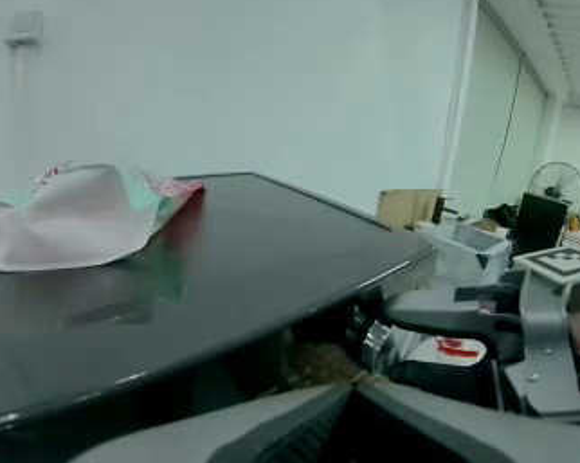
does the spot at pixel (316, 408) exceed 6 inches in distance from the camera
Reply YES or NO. NO
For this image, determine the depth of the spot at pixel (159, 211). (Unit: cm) ~24.5 centimetres
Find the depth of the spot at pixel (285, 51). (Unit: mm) ~834 millimetres
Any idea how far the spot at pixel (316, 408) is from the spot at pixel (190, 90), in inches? ~33.9 inches
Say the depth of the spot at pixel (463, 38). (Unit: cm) ~126.6 centimetres
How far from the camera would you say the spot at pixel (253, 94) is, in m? ~0.839 metres
